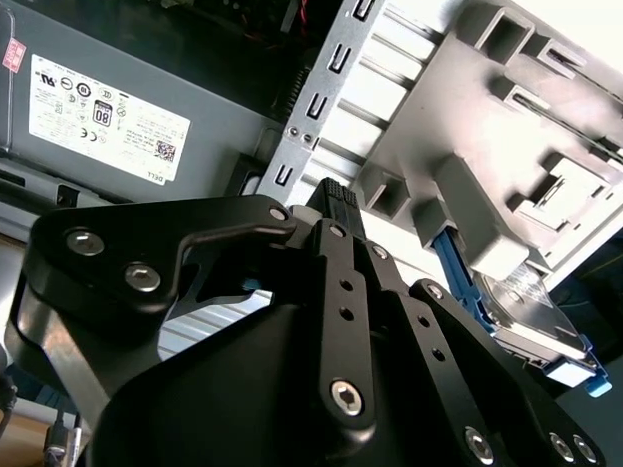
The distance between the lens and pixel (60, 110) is 196 millimetres.
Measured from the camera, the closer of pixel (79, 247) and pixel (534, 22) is pixel (79, 247).
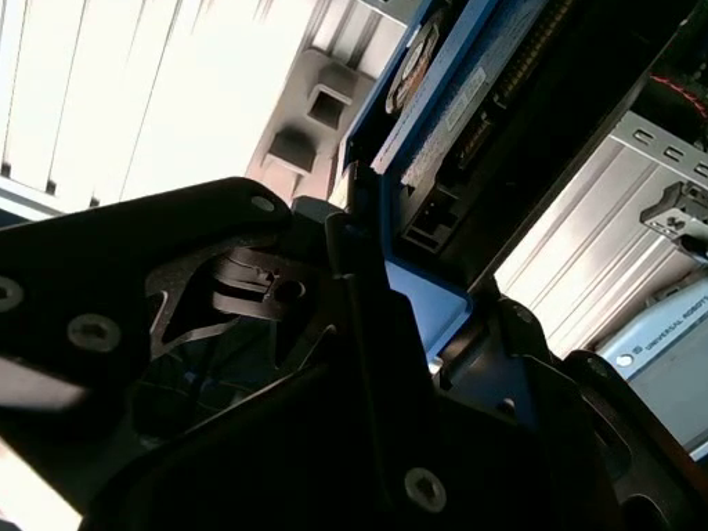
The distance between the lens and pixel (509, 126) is 117 millimetres.
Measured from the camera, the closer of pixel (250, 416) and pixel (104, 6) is pixel (250, 416).
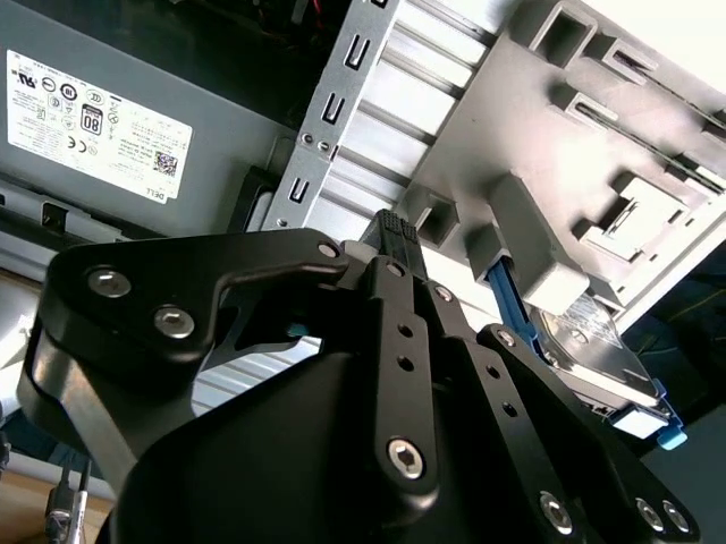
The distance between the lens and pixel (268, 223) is 202 millimetres.
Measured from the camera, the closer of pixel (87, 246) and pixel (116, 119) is pixel (87, 246).
